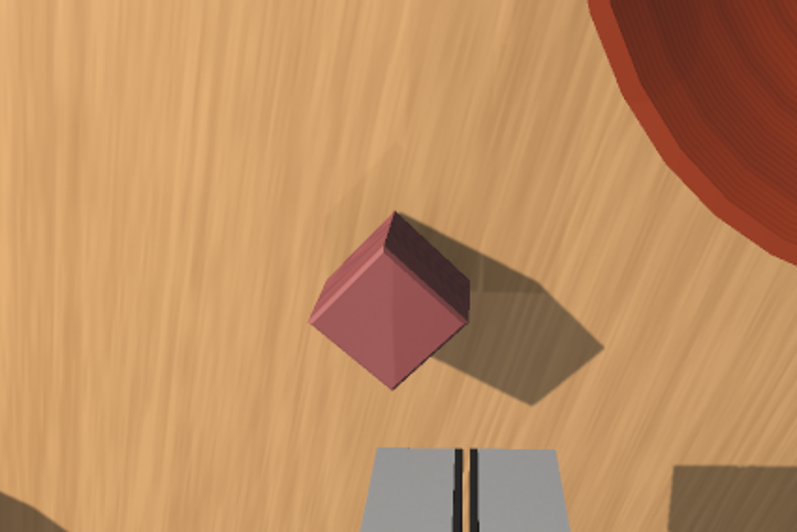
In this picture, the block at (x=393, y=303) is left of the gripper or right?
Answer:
Left
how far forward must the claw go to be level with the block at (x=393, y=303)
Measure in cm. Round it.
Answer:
Around 2 cm
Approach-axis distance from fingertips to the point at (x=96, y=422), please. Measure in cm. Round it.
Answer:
Around 4 cm
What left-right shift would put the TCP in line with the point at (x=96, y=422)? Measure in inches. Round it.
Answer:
3 in left
